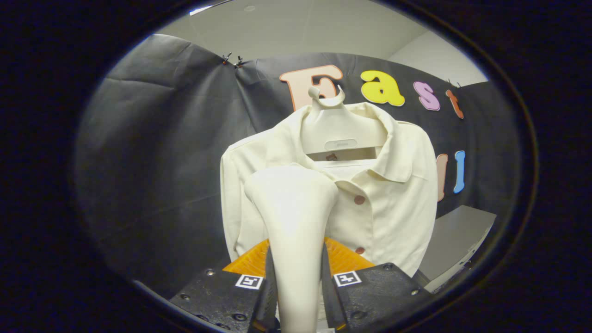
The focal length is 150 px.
### Please report the distance between the lens and the point at (342, 260). Measure in inches. Return JSON.
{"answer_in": 3.3}

### whats closer to the camera the point at (311, 148) or the point at (292, 107)
Return JSON.
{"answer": "point at (311, 148)"}

### Range to the point at (267, 75), in inches? Return JSON.
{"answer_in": 20.8}

### What distance is the point at (368, 68) from the camera at, in inches? Return JSON.
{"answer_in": 18.9}

### Could you estimate how far the point at (324, 89) is from the camera, in inches? Return JSON.
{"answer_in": 19.7}

### From where this photo was taken, how far away is the point at (285, 83), in inches? Return JSON.
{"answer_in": 20.6}

